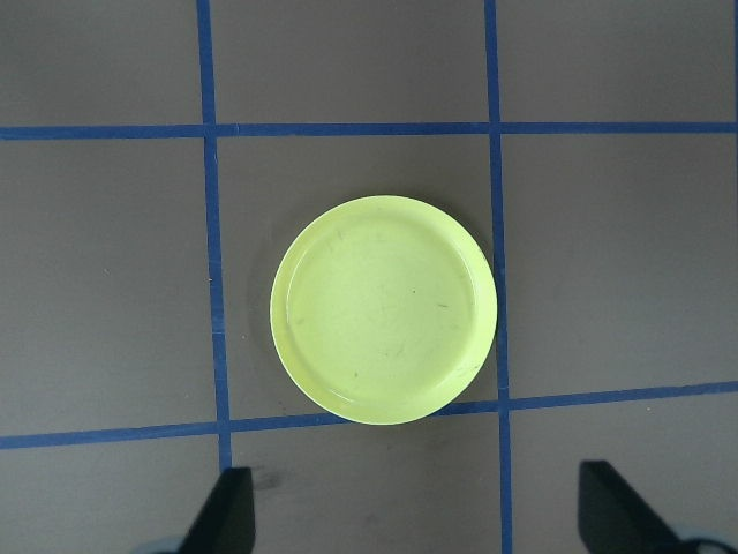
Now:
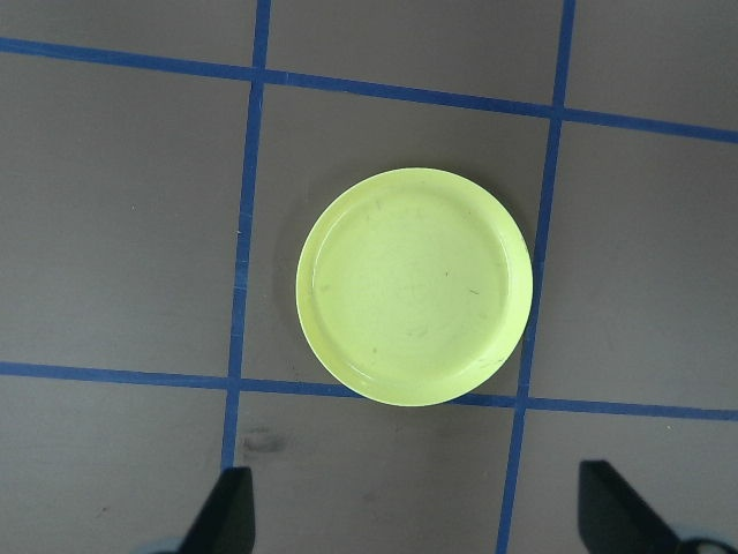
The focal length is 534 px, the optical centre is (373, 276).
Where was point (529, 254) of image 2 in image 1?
[489, 263]
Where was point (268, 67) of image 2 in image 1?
[218, 122]
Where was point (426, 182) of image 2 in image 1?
[381, 209]
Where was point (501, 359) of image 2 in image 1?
[477, 366]
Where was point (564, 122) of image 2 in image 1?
[503, 136]
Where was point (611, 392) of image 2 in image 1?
[588, 383]
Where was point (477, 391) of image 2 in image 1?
[460, 400]
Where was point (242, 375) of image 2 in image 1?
[231, 417]
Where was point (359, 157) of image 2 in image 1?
[315, 194]
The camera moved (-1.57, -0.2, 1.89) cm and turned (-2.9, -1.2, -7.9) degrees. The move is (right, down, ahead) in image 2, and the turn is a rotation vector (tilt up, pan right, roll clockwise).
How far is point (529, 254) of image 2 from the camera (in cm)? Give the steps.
Match in image 1: (489, 263)
Lens distortion: small
With the camera's turn undone = (489, 263) rotated by (2.9, 1.2, 7.9) degrees = (504, 253)
Shift in x = 504 − 529 = -25 px
Pixels from centre = 504 − 373 = 131 px
Depth = (focal length × move right − pixels from centre × move ahead) ÷ shift = (534 × (-1.57) − 131 × 1.89) ÷ (-25) = (-838.38 − 247.59) ÷ (-25) = -1085.97 ÷ (-25) = 43.4 cm
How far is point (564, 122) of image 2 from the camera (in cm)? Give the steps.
Match in image 1: (503, 136)
Lens distortion: small
With the camera's turn undone = (503, 136) rotated by (2.9, 1.2, 7.9) degrees = (537, 126)
Shift in x = 537 − 564 = -27 px
Pixels from centre = 537 − 373 = 164 px
Depth = (focal length × move right − pixels from centre × move ahead) ÷ shift = (534 × (-1.57) − 164 × 1.89) ÷ (-27) = (-838.38 − 309.96) ÷ (-27) = -1148.34 ÷ (-27) = 42.5 cm
